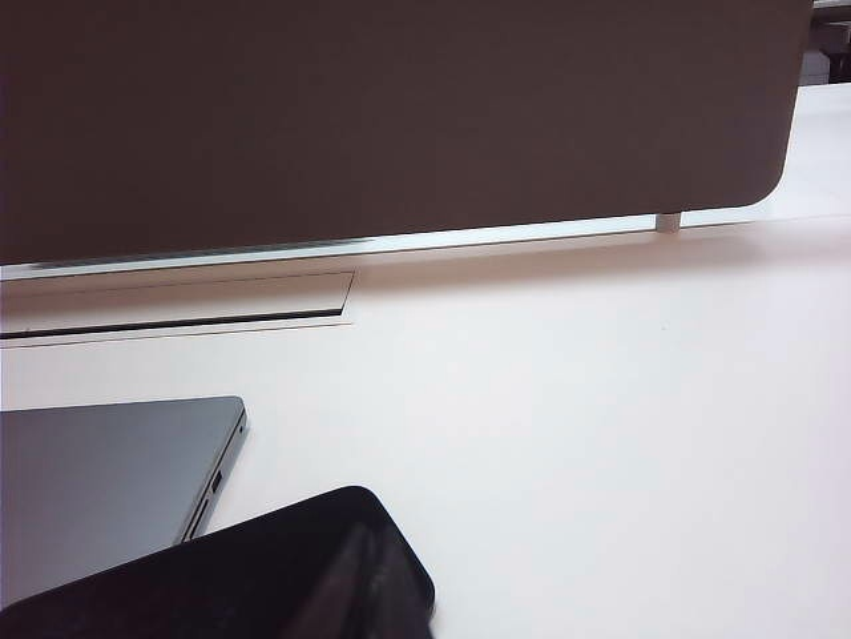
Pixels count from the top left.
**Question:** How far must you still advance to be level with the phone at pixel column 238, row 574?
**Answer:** Approx. 101 millimeters

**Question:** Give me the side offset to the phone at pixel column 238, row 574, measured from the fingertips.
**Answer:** 76 millimeters left

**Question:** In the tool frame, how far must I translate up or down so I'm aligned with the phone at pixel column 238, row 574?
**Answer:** 148 millimeters down

